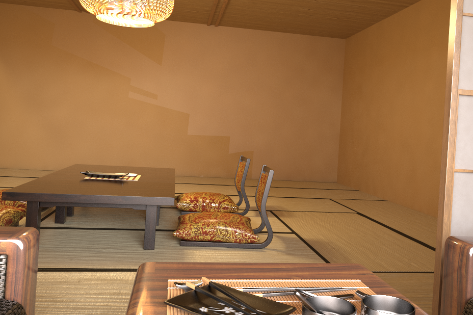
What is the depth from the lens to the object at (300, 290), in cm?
86.0
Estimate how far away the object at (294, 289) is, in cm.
86.9
